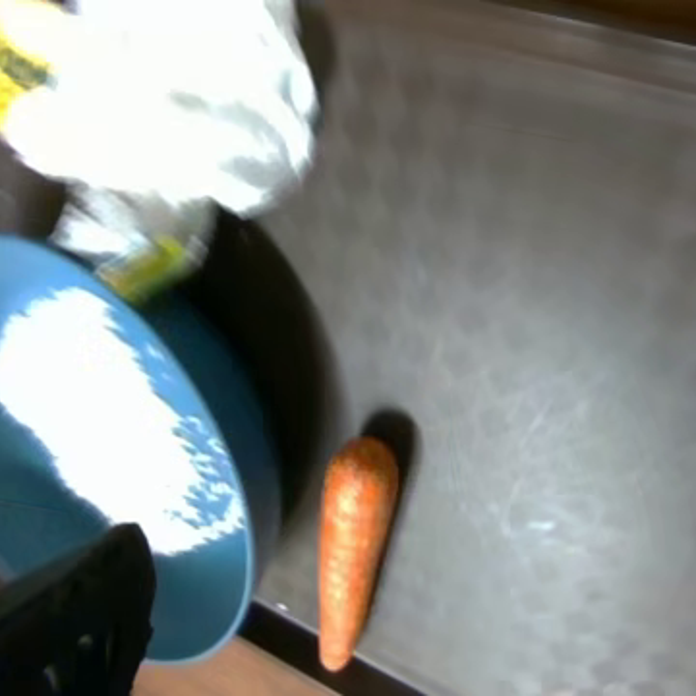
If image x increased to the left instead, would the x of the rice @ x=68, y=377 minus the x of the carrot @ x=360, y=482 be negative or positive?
positive
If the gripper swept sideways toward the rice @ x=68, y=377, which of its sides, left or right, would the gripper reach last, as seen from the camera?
left
